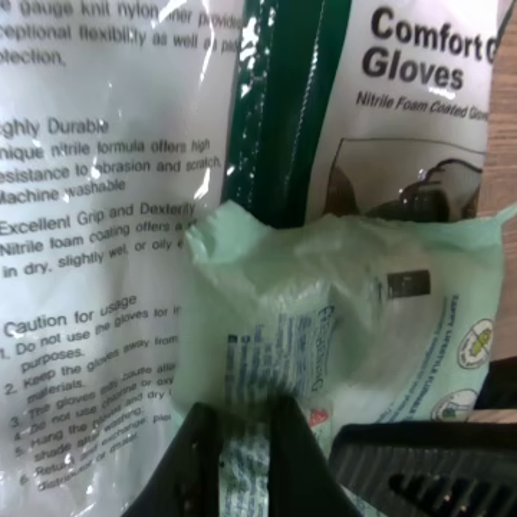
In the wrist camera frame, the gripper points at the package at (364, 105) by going up.
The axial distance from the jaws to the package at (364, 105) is 3.5 cm.
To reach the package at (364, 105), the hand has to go right.
